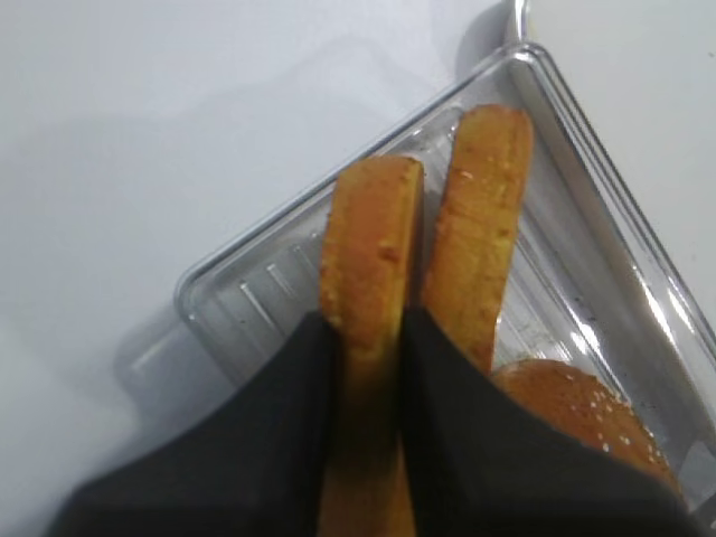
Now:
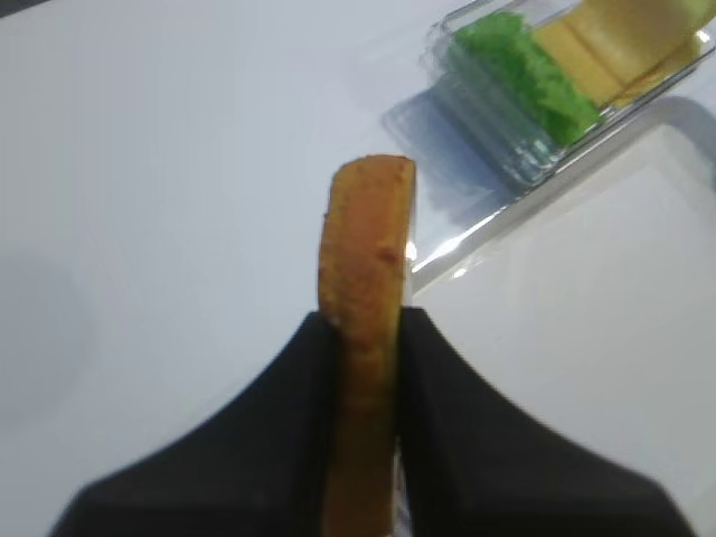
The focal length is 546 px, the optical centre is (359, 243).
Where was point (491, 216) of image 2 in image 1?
out of view
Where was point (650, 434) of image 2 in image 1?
out of view
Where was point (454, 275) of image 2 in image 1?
out of view
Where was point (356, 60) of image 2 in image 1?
out of view
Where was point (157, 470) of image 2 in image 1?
on the gripper
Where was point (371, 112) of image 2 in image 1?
out of view
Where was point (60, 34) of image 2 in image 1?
out of view
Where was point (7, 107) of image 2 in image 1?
out of view
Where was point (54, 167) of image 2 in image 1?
out of view
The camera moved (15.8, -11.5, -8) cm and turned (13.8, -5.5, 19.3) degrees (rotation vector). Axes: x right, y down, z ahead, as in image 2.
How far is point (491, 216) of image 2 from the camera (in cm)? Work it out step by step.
Match in image 1: out of view, so can't triangulate
Depth ≈ 35.4 cm
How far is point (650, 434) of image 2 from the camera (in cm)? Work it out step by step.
Match in image 1: out of view, so can't triangulate
Depth ≈ 31.2 cm
